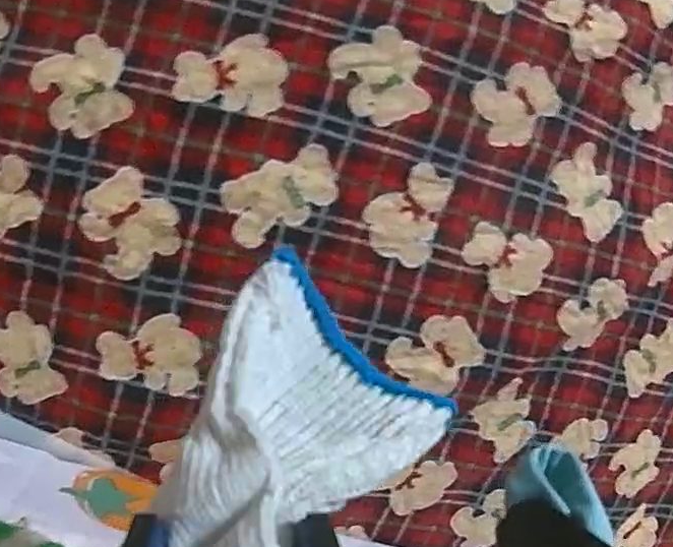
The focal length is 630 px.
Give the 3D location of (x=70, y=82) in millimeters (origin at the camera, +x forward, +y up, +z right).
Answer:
(392, 139, -177)

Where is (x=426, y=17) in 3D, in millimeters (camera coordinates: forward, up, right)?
(438, 193, 72)

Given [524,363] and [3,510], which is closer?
[3,510]

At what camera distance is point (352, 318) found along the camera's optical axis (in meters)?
0.461

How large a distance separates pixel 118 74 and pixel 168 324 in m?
0.183

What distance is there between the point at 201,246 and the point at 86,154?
10.5 cm

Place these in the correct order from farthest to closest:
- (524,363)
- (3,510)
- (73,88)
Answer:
(524,363) → (73,88) → (3,510)

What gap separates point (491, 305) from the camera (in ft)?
1.581

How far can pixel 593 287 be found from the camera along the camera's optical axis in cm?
49.6

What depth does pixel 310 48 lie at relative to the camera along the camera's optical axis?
1.397 ft

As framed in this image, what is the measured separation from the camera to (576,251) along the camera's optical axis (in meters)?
0.494

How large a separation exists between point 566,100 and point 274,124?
0.241 m

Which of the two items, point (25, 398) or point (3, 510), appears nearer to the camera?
point (3, 510)

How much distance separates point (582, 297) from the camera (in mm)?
496

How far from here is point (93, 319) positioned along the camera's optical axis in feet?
1.382

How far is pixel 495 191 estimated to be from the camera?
47.6 centimetres

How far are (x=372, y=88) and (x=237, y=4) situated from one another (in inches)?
4.43

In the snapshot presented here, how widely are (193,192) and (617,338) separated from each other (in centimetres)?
38.4

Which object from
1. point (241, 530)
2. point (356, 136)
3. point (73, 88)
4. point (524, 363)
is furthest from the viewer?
point (524, 363)

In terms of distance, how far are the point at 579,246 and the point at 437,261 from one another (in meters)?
0.131

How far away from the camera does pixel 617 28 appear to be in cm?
47.0

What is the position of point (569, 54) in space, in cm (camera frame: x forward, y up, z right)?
(46.7, 18.4, 19.5)

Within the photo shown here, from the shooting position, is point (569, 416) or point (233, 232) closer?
point (233, 232)
